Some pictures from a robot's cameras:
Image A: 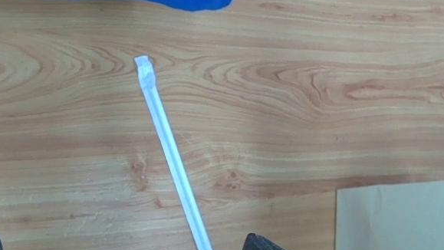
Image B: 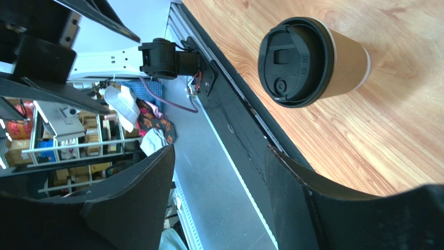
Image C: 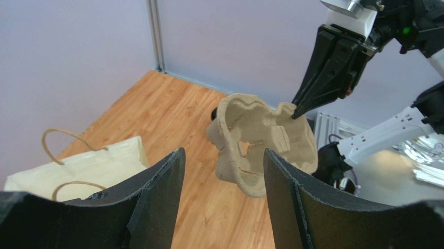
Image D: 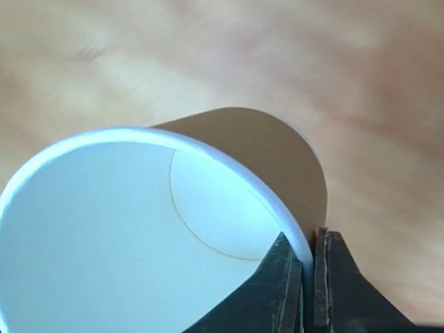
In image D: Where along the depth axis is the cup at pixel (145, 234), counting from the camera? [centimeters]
approx. 17.9 cm
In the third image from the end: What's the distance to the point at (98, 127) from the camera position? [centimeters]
approx. 407.7 cm
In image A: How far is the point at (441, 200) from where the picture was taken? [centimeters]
approx. 41.4 cm
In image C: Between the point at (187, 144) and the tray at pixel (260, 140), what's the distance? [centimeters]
approx. 52.4 cm
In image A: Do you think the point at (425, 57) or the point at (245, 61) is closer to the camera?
the point at (245, 61)
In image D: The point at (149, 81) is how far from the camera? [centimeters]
approx. 34.5 cm
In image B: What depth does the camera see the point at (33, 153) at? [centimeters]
approx. 375.2 cm
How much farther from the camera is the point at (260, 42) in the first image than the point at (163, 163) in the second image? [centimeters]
38.5 cm
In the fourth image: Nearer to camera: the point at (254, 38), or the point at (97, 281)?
the point at (97, 281)
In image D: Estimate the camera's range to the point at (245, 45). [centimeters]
approx. 31.4 cm
